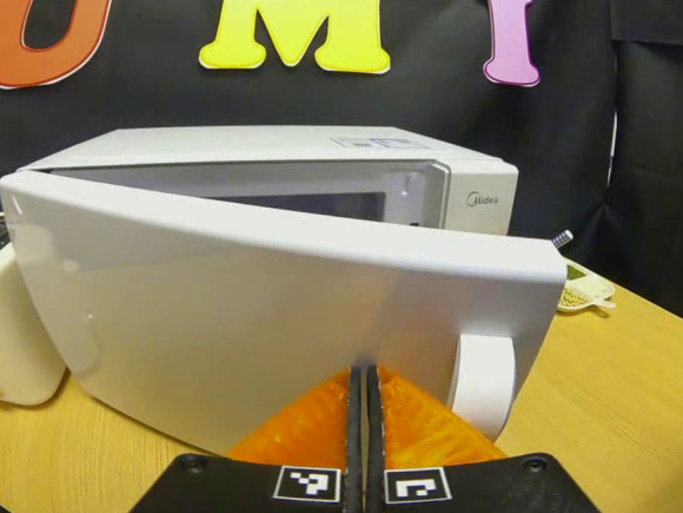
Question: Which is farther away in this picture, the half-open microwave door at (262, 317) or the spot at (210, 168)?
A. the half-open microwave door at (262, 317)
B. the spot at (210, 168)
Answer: B

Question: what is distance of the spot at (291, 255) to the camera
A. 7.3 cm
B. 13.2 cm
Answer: B

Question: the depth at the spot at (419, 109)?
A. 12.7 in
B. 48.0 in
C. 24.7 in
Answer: C

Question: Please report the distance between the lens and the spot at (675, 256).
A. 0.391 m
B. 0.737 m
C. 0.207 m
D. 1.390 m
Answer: B

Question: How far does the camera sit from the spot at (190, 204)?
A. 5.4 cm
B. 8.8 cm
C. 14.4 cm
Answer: C

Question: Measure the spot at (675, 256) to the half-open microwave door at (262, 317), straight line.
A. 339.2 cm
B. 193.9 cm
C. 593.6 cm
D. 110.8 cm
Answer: D

